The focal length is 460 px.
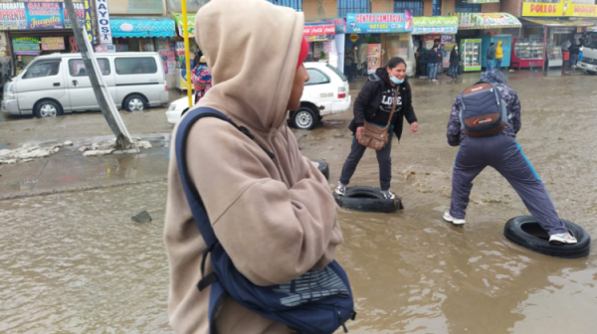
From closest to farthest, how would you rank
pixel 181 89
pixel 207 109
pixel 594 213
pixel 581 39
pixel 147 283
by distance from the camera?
pixel 207 109 < pixel 147 283 < pixel 594 213 < pixel 181 89 < pixel 581 39

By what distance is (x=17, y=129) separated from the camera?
11539mm

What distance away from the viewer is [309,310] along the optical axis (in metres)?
1.35

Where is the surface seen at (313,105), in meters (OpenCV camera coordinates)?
(0.36, -1.42, 10.75)

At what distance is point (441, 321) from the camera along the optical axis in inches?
128

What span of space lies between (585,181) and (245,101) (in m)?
6.41

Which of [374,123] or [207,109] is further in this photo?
[374,123]

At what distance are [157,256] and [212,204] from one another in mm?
3348

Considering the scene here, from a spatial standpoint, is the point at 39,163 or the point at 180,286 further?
the point at 39,163

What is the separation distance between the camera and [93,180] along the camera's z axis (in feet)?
22.1

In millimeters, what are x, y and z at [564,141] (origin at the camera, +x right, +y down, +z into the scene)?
(4942, -471, 8625)

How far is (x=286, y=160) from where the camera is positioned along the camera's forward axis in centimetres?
148

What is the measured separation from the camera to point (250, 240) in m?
1.14

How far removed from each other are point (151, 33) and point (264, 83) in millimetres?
18400

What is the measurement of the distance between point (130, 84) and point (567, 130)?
11.7 m

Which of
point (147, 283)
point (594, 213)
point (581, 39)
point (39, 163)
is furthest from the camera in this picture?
point (581, 39)

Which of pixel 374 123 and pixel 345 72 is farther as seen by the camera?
pixel 345 72

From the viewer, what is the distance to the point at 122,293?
361cm

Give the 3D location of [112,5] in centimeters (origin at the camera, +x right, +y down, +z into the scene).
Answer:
(-742, -647, 1858)

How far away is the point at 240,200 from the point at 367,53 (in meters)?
23.4

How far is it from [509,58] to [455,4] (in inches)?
173

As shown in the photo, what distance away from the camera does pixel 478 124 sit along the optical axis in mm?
4273

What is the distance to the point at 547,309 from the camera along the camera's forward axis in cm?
338
